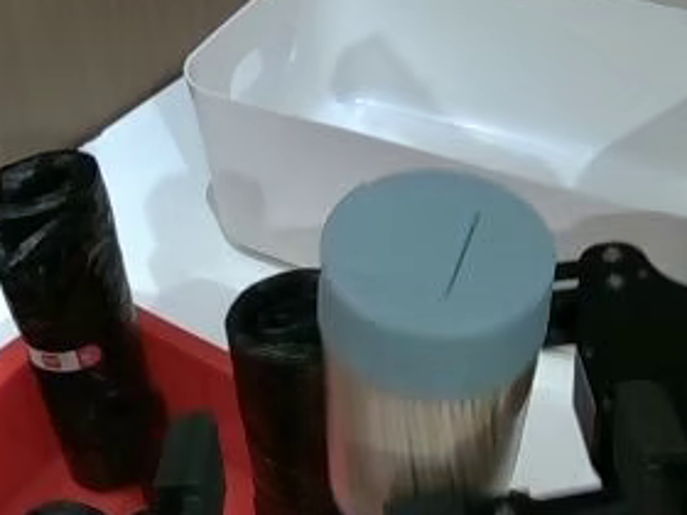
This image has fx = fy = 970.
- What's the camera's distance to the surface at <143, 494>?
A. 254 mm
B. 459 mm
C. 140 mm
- B
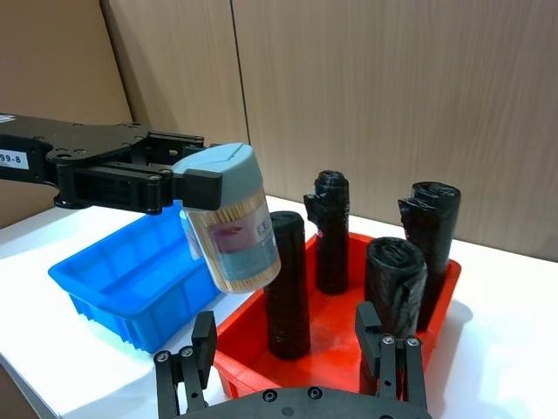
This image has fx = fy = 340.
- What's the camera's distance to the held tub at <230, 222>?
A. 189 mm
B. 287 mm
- A
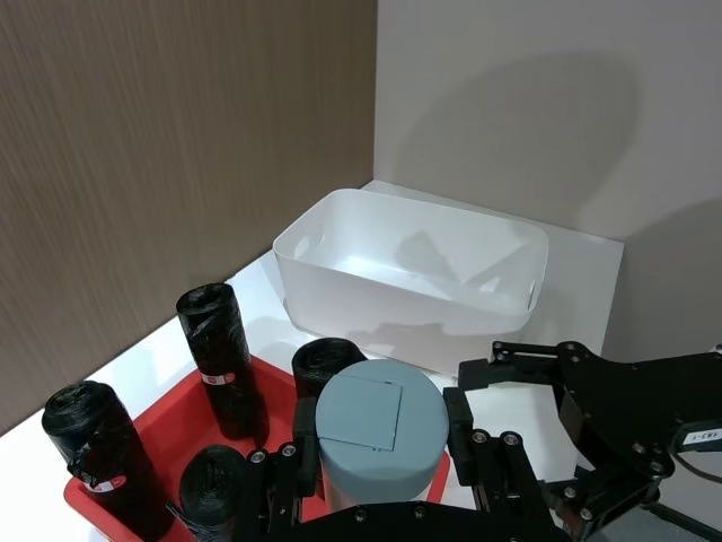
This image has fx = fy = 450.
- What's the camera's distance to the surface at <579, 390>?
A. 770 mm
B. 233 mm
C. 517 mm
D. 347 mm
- B
